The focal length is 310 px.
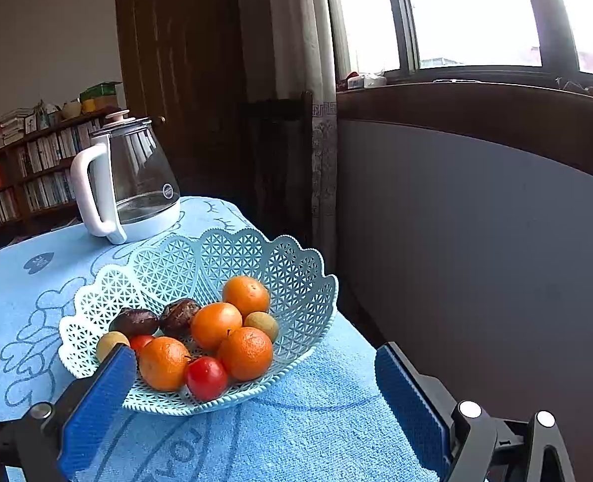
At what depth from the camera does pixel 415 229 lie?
0.796 m

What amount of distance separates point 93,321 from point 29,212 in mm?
2097

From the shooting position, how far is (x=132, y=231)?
1.385 feet

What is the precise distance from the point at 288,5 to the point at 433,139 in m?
0.885

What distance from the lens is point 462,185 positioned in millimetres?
591

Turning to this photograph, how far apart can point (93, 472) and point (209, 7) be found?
7.304ft

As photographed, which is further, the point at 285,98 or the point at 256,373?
the point at 285,98

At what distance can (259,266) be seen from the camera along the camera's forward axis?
29.6cm

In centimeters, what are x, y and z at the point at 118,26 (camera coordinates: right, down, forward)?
(-109.4, -146.2, 139.7)

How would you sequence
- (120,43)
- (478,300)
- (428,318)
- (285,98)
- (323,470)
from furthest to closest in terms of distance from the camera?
(120,43)
(285,98)
(428,318)
(478,300)
(323,470)

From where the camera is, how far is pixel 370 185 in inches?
39.35

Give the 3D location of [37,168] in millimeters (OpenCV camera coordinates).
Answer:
(-1670, -525, 1433)

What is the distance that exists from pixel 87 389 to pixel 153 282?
0.746ft

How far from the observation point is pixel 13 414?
13.5 cm

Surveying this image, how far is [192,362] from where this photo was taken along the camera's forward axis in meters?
0.178

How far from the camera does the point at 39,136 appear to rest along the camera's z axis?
1.363m

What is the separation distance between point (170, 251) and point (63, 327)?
142 mm

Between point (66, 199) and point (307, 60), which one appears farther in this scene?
point (66, 199)

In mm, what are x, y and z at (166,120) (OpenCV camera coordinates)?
(-818, -800, 1759)

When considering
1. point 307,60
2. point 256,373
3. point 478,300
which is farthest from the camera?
point 307,60

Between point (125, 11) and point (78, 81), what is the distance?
575 millimetres

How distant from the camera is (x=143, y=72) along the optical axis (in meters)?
1.583

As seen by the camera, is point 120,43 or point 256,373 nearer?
point 256,373
